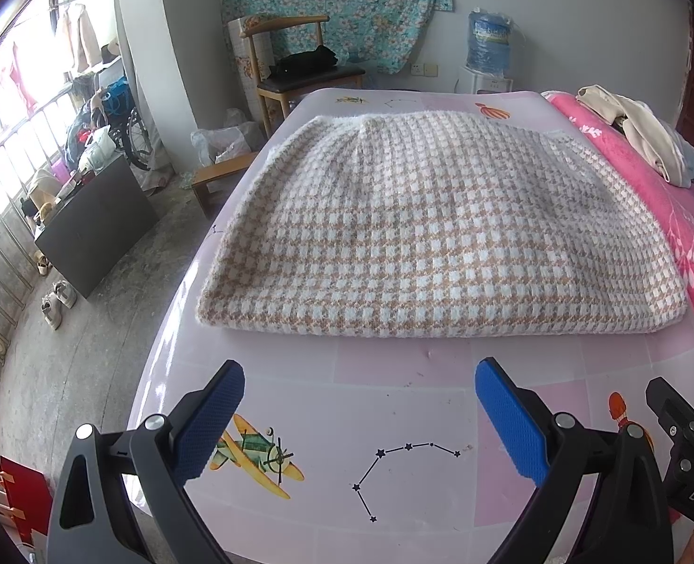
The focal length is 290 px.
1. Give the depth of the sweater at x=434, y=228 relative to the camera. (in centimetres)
Roughly 20.6 centimetres
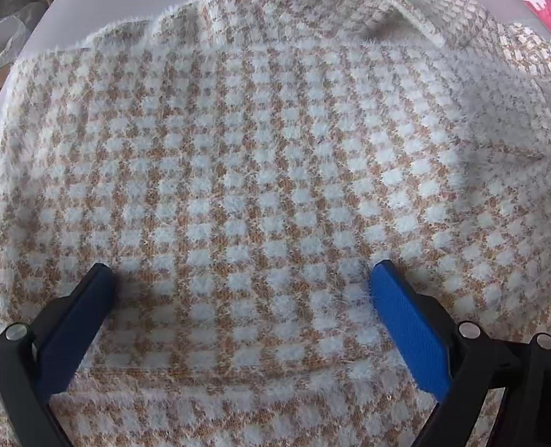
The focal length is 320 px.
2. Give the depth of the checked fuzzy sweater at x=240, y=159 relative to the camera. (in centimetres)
Roughly 12.9 centimetres
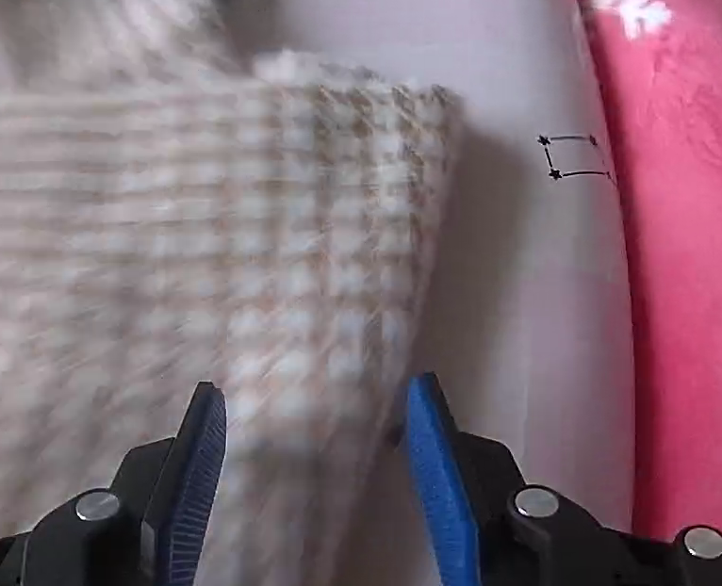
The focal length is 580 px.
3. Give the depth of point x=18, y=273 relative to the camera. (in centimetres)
Roughly 14.1 centimetres
